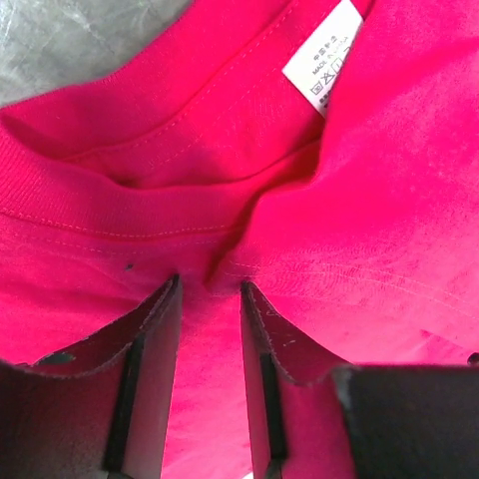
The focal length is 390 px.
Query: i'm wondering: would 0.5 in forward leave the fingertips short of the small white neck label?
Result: Yes
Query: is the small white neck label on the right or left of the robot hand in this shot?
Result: Right
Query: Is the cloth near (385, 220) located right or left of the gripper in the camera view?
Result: Right
